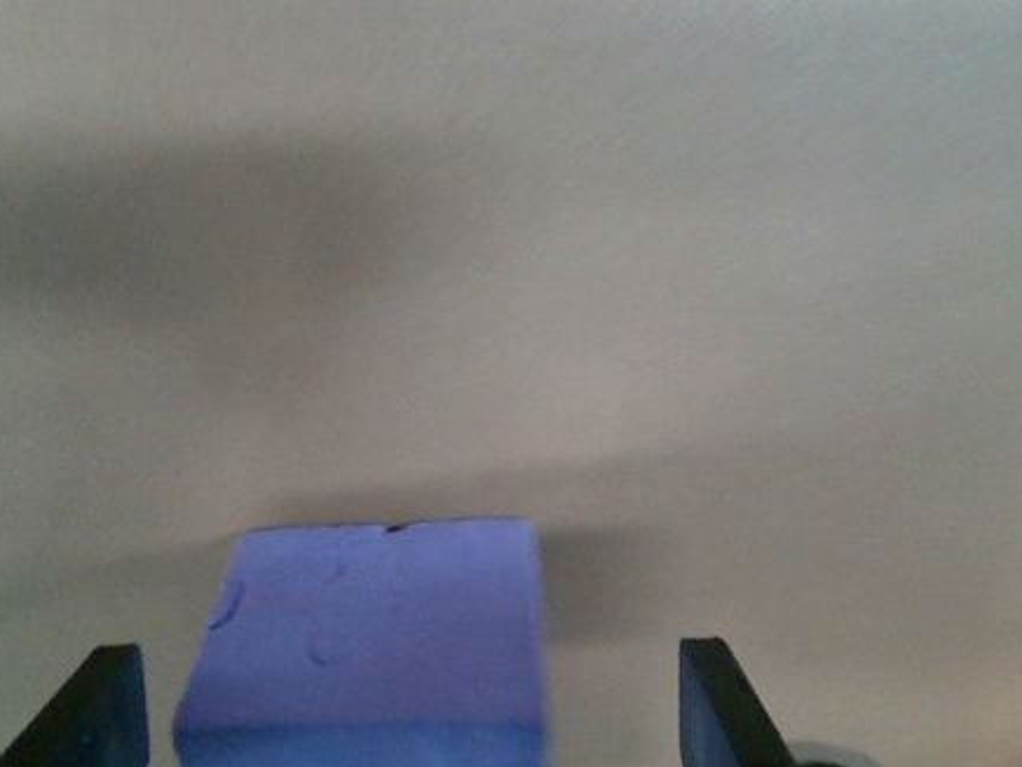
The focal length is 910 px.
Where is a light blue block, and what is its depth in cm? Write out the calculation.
Pixel: (359, 723)
Edges: (175, 716), (545, 698)
Apparent size = √((545 - 175)² + (716 - 698)²) = 370 px
True size ≈ 5.6 cm
Depth = focal length × true size / apparent size = 910 × 5.6 / 370 = 13.8 cm
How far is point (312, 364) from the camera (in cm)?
18.0
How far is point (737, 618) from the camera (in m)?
0.203
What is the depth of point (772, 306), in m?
0.178
